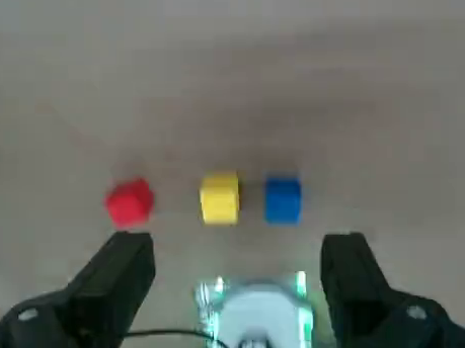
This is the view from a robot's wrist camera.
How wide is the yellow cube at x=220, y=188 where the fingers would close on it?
53 mm
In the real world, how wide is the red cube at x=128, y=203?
67 mm
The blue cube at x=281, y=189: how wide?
48 mm
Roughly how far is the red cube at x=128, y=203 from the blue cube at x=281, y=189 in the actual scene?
220 mm
